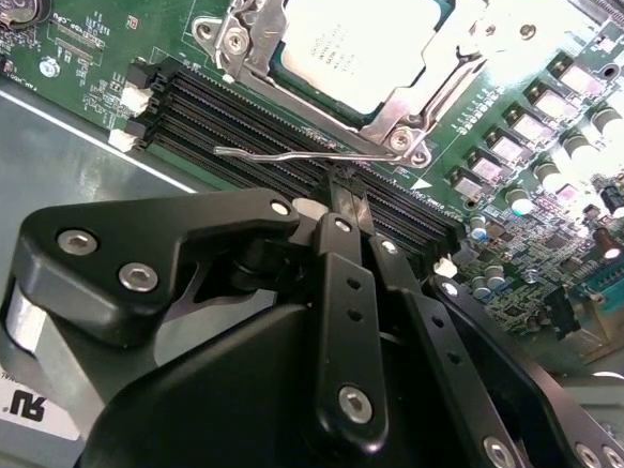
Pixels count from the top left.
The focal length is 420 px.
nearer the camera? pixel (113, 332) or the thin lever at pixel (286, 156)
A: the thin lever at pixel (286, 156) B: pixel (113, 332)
B
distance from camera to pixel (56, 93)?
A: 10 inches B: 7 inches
B
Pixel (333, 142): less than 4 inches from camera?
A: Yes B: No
B
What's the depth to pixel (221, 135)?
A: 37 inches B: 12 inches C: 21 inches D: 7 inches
D
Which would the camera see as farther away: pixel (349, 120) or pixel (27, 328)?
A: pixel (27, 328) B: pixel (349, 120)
B
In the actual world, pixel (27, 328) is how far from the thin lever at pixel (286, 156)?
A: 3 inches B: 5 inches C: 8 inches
B
